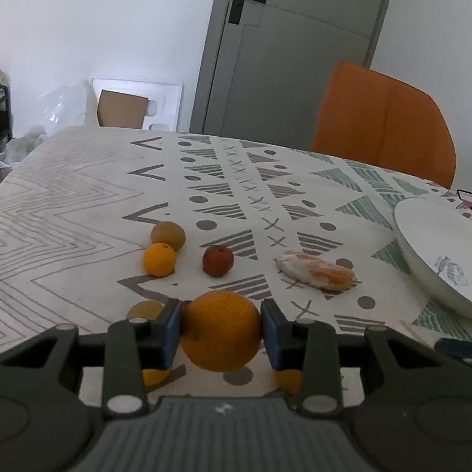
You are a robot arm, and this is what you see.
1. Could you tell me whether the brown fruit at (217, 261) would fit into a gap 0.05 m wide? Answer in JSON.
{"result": true}
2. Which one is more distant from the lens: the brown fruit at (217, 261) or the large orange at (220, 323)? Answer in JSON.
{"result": "brown fruit"}
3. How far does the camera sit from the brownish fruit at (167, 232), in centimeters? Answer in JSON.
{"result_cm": 25.8}
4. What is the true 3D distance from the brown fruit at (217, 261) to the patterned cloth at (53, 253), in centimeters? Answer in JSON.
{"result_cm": 13.0}
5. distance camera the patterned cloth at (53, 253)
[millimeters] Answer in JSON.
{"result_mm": 236}
